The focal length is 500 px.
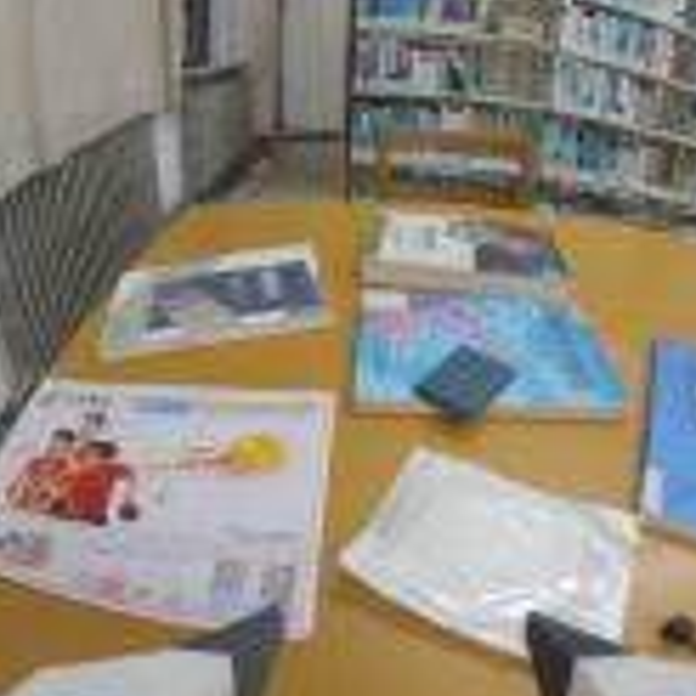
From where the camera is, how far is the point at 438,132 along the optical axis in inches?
40.39

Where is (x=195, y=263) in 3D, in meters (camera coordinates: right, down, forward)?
(-0.202, -0.113, 0.625)

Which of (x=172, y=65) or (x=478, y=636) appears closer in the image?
(x=478, y=636)

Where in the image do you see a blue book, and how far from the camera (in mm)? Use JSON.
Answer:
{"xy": [563, 353], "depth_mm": 465}

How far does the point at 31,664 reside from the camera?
0.220 m

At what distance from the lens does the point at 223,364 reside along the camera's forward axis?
1.554ft

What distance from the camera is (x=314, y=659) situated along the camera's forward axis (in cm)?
24.5

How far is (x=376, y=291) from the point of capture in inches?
23.18

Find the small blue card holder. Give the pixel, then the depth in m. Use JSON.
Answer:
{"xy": [466, 381], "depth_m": 0.418}

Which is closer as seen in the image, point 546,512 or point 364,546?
point 364,546

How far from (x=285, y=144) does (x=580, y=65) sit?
3.064 m

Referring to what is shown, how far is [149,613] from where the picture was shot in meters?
0.264

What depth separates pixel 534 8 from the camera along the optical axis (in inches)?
73.16

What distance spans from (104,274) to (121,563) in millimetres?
1840

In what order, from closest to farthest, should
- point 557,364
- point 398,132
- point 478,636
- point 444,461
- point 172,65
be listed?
point 478,636
point 444,461
point 557,364
point 398,132
point 172,65

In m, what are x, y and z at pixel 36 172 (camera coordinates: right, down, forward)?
(-1.014, -0.582, 1.281)

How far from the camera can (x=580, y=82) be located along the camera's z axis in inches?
75.67

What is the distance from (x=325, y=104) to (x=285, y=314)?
4214 mm

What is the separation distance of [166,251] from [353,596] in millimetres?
594
